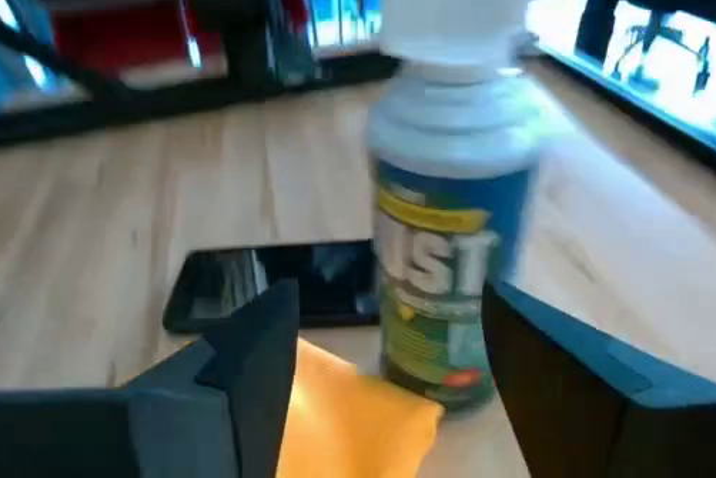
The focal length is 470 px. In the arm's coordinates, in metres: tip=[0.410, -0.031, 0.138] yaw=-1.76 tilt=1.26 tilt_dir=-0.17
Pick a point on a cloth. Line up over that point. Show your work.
Cloth: pixel (361, 423)
Spot straight below the gripper: below the image
Gap right in the image ≈ -0.018 m
Gap up in the image ≈ 0.040 m
Image right, in the arm's axes = (cos(yaw), sin(yaw)) = (cos(-1.76), sin(-1.76)) = (-0.188, -0.982)
Image up, in the arm's axes = (-sin(yaw), cos(yaw)) = (0.982, -0.188)
Move = gap right · image right + gap up · image up = -0.018 · (-0.188, -0.982) + 0.040 · (0.982, -0.188) = (0.043, 0.010) m
New position = tip + move = (0.410, -0.031) + (0.043, 0.010) = (0.453, -0.021) m
Length of the move = √(0.043² + 0.010²) = 0.044 m
Lined up to begin with (within 0.02 m)? 0.044 ≥ 0.02, so no
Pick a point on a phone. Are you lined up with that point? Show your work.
Phone: pixel (224, 276)
Spot straight below the gripper: below the image
Gap right in the image ≈ -0.118 m
Gap up in the image ≈ 0.167 m
Image right, in the arm's axes = (cos(yaw), sin(yaw)) = (cos(-1.76), sin(-1.76)) = (-0.188, -0.982)
Image up, in the arm's axes = (-sin(yaw), cos(yaw)) = (0.982, -0.188)
Move = gap right · image right + gap up · image up = -0.118 · (-0.188, -0.982) + 0.167 · (0.982, -0.188) = (0.186, 0.084) m
New position = tip + move = (0.410, -0.031) + (0.186, 0.084) = (0.596, 0.053) m
Length of the move = √(0.186² + 0.084²) = 0.204 m
Lined up (within 0.02 m)? 0.204 ≥ 0.02, so no
